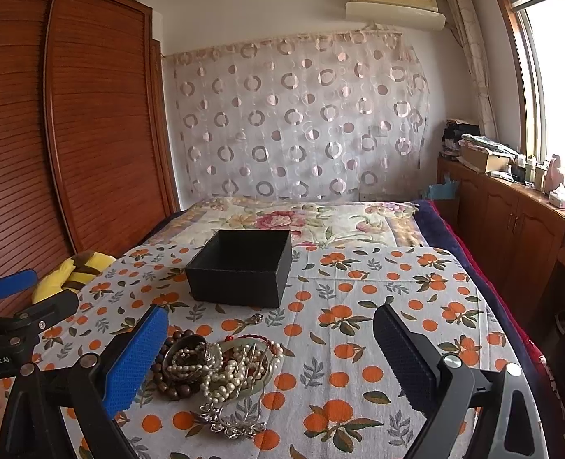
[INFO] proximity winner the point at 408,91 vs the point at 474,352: The point at 474,352.
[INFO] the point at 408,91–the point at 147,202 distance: 2.14 metres.
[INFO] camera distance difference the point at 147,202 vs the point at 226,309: 0.92 metres.
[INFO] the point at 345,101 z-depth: 1.88 metres.
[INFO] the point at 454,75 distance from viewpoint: 1.57 metres.
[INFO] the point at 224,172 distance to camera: 2.29 metres.
